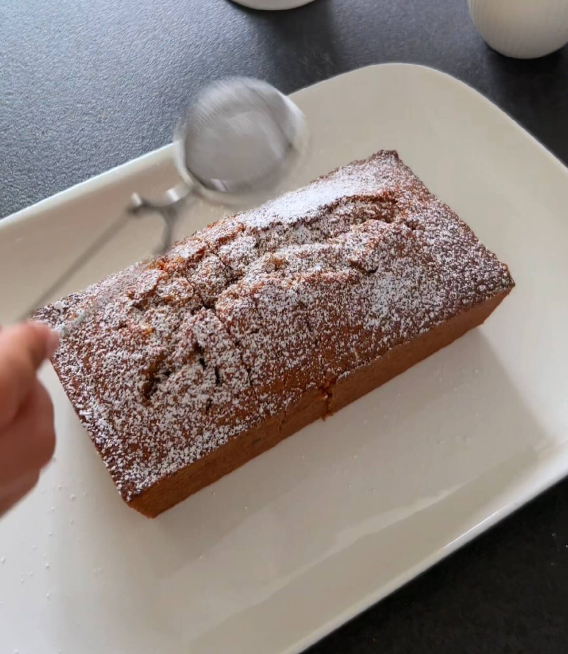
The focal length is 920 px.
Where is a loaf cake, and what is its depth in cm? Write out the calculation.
Location: (270, 324)
Endpoints: (84, 422), (466, 226)
Span in pixels = sqrt((466 - 84)^2 + (422 - 226)^2) = 429 px
Actual span ≈ 23.5 cm
Depth = focal length * actual span / span in pixels = 920 * 23.5 / 429 = 50.4 cm
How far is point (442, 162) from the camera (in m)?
0.616
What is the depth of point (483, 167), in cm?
60.9
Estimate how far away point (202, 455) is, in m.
0.478
